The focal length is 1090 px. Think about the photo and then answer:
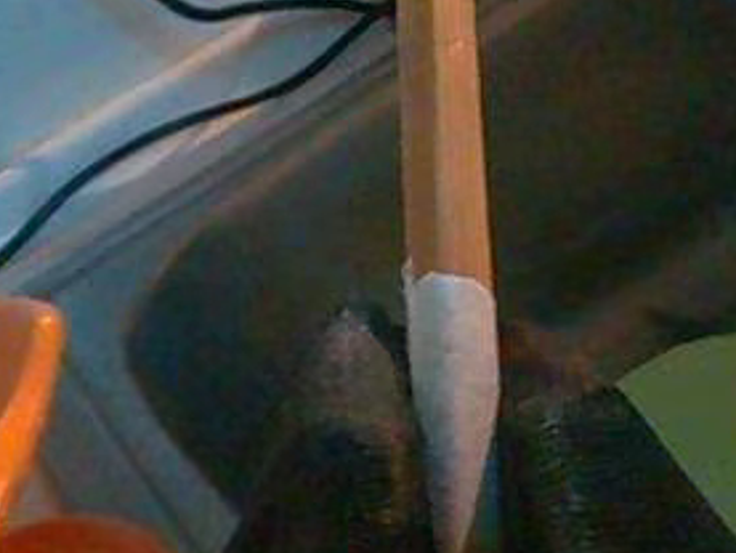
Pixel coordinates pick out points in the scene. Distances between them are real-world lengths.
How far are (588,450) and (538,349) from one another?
14mm

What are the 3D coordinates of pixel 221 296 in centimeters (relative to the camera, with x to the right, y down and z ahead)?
(-6.0, 0.9, 43.1)

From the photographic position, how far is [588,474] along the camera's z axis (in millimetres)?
68

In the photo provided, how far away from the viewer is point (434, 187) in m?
0.091

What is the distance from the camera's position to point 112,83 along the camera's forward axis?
52.0 centimetres

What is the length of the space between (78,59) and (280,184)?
0.436ft

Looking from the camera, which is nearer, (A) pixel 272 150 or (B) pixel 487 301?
(B) pixel 487 301

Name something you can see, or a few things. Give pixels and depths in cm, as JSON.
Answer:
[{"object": "wooden chopstick", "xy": [434, 158], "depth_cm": 9.3}]

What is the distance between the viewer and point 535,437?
7.3cm

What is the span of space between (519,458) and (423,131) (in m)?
0.034

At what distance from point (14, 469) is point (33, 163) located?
36.9 centimetres

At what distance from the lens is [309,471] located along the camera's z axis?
7.1 centimetres

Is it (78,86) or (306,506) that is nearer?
(306,506)

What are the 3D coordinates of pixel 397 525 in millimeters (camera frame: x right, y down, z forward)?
(2, 16, 67)

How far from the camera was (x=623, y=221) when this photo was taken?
21.05 inches

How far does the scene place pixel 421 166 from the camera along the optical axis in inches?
3.66

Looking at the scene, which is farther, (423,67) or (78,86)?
(78,86)

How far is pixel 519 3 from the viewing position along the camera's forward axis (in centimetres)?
50.3
